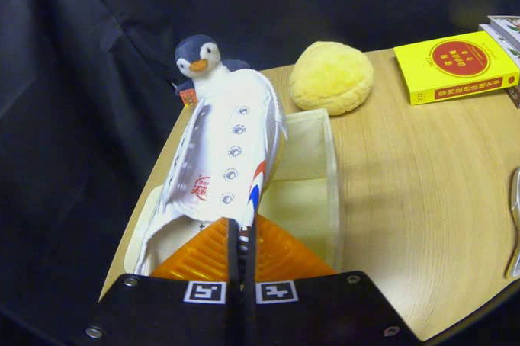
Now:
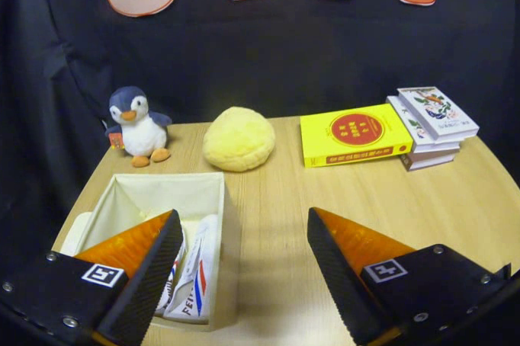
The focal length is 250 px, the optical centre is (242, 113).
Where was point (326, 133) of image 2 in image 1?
[428, 63]
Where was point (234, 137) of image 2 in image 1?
[327, 73]
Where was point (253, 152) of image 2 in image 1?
[352, 88]
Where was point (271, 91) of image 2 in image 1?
[350, 26]
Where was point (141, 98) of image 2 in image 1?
[210, 45]
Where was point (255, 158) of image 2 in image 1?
[354, 97]
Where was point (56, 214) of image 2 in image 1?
[132, 191]
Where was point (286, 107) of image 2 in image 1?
[370, 41]
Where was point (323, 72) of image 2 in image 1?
[405, 1]
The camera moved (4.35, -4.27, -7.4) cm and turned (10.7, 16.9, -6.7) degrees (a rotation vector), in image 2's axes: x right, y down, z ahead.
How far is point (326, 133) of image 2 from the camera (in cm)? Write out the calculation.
Same point in image 1: (428, 63)
Lens distortion: too large to triangulate
Estimated depth: about 58.4 cm
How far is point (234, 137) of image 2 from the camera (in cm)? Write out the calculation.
Same point in image 1: (327, 73)
Lens distortion: too large to triangulate
Estimated depth: about 52.7 cm
